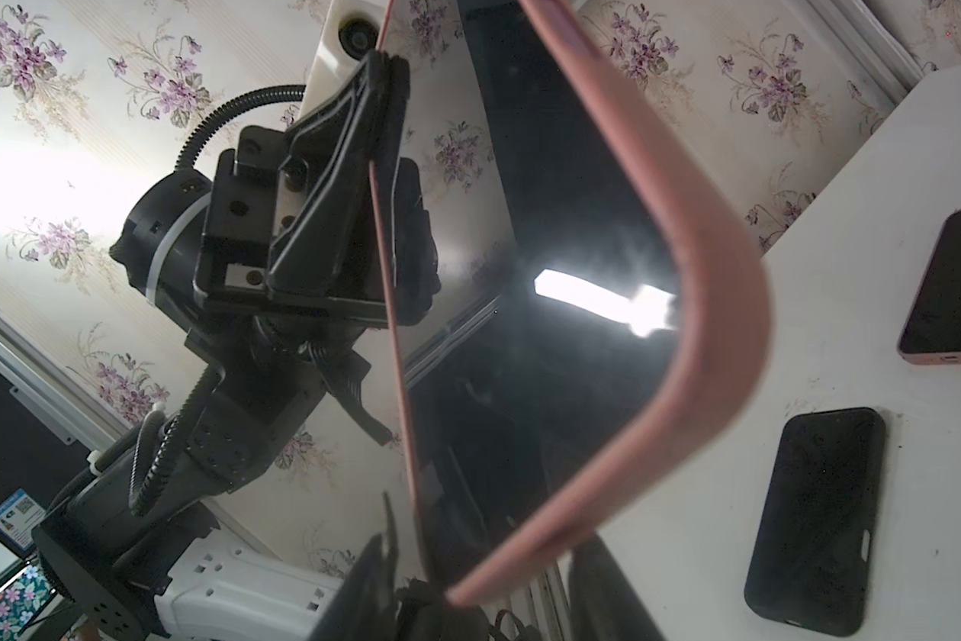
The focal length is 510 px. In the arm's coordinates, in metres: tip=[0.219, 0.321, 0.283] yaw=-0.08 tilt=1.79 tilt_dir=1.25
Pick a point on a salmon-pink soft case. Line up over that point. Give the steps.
Salmon-pink soft case: at (641, 129)
Going straight down, the gripper lands: below the picture
Gap right in the picture ≈ 0.063 m
Gap up in the picture ≈ -0.029 m (measured parallel to the ground, though from here the point appears above the landing spot)
Picture right, in the arm's axes = (cos(yaw), sin(yaw)) = (cos(-0.08), sin(-0.08)) = (0.997, -0.080)
Picture up, in the arm's axes = (-sin(yaw), cos(yaw)) = (0.080, 0.997)
Move = gap right × picture right + gap up × picture up = 0.063 × (0.997, -0.080) + (-0.029) × (0.080, 0.997) = (0.060, -0.034) m
New position = tip + move = (0.219, 0.321) + (0.060, -0.034) = (0.279, 0.287) m
Distance to move = √(0.060² + (-0.034)²) = 0.069 m
Lined up to begin with (within 0.02 m)? 0.069 ≥ 0.02, so no
